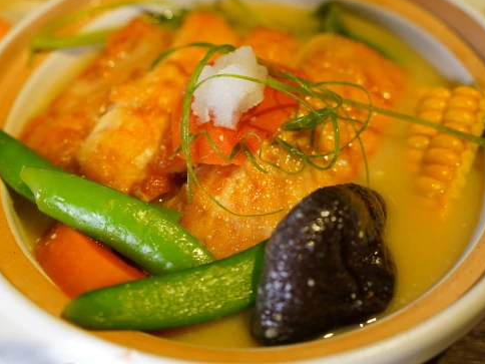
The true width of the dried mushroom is 3 cm.
